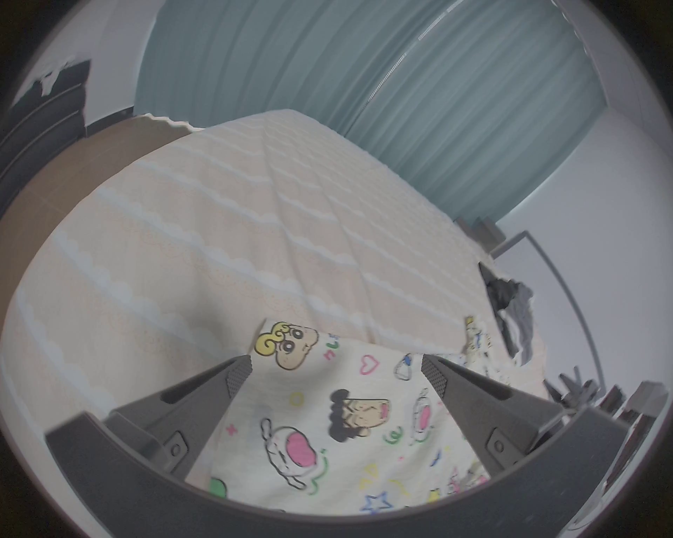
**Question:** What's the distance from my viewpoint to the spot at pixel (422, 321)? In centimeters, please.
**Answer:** 26.9 cm

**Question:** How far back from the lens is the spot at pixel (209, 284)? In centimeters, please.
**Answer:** 13.7 cm

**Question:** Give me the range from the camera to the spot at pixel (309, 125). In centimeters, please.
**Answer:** 63.7 cm

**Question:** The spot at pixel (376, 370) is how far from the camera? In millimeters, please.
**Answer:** 165 mm

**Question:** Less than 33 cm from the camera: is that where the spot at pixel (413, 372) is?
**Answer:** yes

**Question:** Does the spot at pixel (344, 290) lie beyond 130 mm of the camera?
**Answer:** yes

